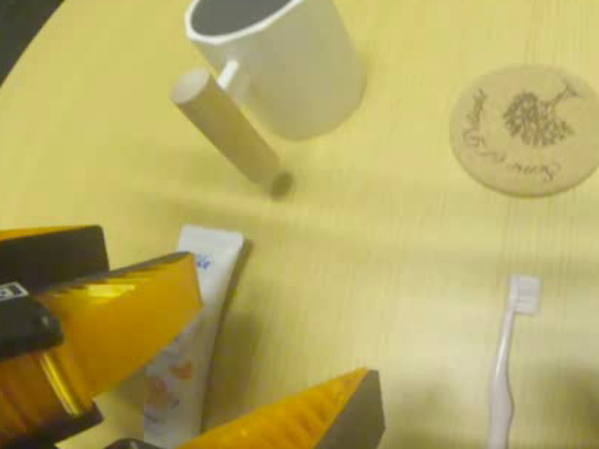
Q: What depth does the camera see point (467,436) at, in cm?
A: approximately 18.6 centimetres
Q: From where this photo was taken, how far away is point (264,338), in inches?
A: approximately 9.6 inches
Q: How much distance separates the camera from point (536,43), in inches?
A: approximately 9.5 inches
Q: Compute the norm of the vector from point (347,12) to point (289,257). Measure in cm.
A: approximately 20.5 centimetres
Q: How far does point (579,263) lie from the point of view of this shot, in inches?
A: approximately 7.5 inches
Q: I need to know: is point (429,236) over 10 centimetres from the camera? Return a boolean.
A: true
